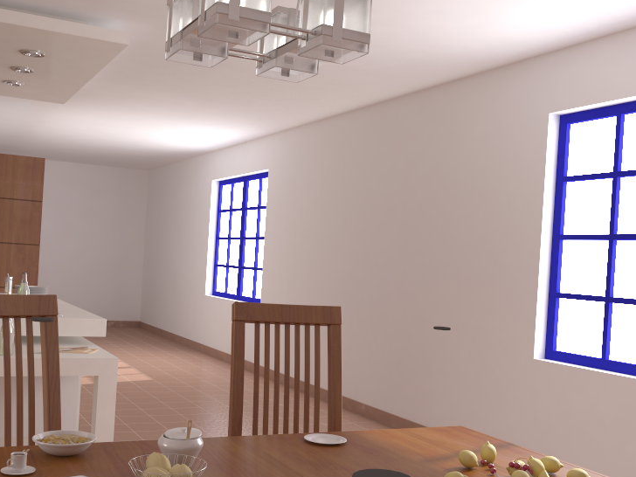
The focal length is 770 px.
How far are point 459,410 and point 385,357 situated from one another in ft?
3.07

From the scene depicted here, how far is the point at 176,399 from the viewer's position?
6.28 m

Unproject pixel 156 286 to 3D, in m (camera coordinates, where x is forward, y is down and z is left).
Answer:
(11.49, 0.71, 2.41)

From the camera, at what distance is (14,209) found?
6.93 metres

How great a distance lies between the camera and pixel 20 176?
22.8 ft

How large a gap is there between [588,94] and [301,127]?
3553mm

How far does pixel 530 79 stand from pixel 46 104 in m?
4.45

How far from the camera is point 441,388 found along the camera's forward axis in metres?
5.27

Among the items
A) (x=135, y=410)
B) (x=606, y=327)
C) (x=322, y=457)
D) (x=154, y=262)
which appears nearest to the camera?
(x=322, y=457)

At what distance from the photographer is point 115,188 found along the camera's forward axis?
474 inches

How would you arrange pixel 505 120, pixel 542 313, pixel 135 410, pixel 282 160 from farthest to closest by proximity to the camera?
1. pixel 282 160
2. pixel 135 410
3. pixel 505 120
4. pixel 542 313

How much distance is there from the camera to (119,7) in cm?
418

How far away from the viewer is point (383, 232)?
238 inches

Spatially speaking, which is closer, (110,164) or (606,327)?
(606,327)

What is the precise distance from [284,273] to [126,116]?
2.16 m

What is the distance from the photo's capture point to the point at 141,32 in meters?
4.64

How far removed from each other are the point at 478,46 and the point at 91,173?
28.0 feet

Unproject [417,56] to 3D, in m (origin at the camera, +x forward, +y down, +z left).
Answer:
(4.84, -1.12, -0.61)

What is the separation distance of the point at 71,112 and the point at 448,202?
157 inches

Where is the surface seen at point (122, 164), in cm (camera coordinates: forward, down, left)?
(1164, -111, 295)

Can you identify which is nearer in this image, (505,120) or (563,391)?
(563,391)

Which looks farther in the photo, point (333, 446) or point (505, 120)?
point (505, 120)

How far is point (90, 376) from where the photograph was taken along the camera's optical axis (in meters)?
7.12
